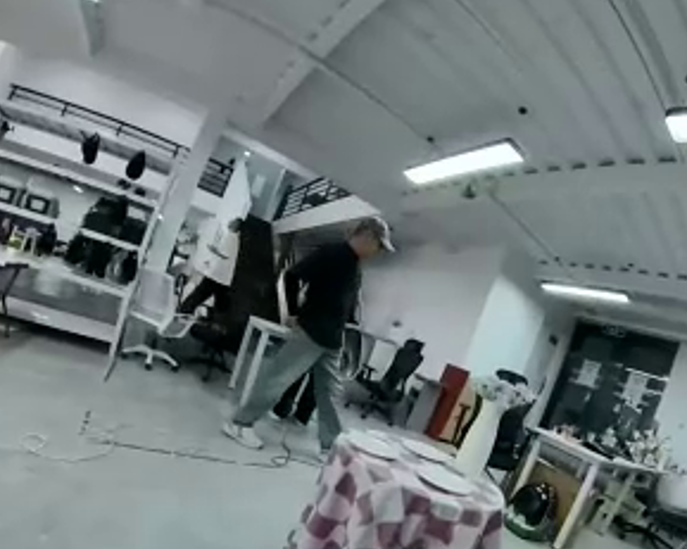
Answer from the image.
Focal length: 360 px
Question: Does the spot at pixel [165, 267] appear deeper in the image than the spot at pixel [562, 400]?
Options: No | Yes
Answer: No

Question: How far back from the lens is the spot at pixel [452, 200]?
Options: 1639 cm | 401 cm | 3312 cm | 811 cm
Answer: 401 cm

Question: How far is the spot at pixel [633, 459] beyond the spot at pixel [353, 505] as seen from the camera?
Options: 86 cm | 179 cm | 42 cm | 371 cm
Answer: 179 cm

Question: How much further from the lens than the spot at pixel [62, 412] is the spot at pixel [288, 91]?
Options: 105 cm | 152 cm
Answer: 152 cm

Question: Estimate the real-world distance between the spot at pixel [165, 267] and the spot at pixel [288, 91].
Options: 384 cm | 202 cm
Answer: 202 cm

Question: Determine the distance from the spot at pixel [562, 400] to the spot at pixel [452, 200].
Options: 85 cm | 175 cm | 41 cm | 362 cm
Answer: 362 cm

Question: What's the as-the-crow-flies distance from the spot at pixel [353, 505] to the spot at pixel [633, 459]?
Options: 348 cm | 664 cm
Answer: 348 cm

